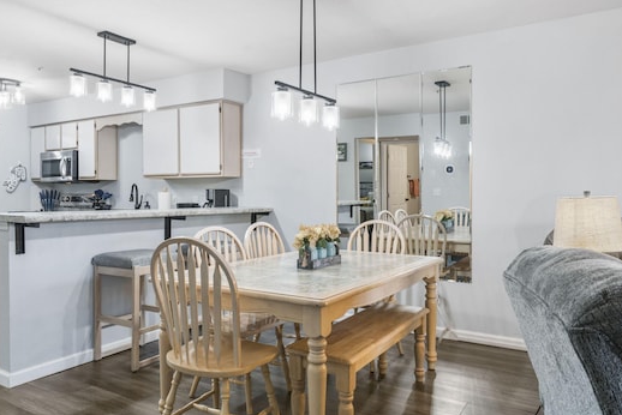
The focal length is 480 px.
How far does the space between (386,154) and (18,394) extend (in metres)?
3.22

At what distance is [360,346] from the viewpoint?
231 cm

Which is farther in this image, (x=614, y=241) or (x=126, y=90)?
(x=126, y=90)

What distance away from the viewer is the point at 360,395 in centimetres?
279

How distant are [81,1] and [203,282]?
7.24 feet

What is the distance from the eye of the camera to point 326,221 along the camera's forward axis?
4.56m

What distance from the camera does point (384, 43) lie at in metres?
3.99

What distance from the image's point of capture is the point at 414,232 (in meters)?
4.02

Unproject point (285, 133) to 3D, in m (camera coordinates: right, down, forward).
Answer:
(-0.26, -0.73, 4.74)

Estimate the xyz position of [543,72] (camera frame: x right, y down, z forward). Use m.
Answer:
(1.68, -0.98, 3.54)

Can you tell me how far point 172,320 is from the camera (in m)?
2.09

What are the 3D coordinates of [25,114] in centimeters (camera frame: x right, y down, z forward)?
(-392, -128, 649)

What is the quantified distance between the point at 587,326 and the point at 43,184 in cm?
716

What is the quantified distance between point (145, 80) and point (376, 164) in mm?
2725

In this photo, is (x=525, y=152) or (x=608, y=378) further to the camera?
(x=525, y=152)

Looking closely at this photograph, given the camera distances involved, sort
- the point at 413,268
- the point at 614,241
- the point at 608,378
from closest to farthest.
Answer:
the point at 608,378, the point at 614,241, the point at 413,268

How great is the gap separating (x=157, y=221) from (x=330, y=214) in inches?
61.9

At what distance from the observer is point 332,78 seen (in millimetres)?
4478

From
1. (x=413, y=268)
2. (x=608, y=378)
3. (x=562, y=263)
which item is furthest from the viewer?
(x=413, y=268)

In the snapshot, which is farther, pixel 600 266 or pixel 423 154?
pixel 423 154

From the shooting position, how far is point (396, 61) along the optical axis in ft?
13.6

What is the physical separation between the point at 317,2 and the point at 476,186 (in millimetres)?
1842

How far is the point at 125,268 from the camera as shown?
315 cm
